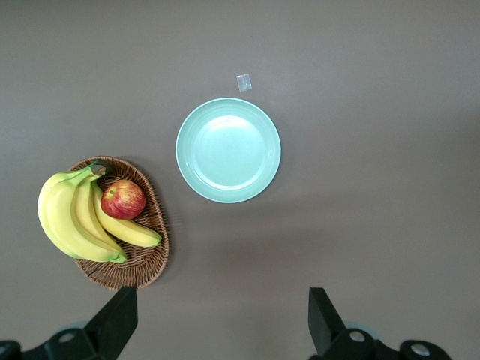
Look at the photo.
Suppose a gap were cut just big enough for the red-yellow apple to drop through. Could the plate near 229,150 be dropped through it?
no

If someone wrote a plus sign in front of their answer for the length of the plate near 229,150 minus the length of the red-yellow apple, did they err?
no

Where should a robot be, left or right of the wicker basket near 144,265, to push it away from the side edge of the picture it's nearest?
left

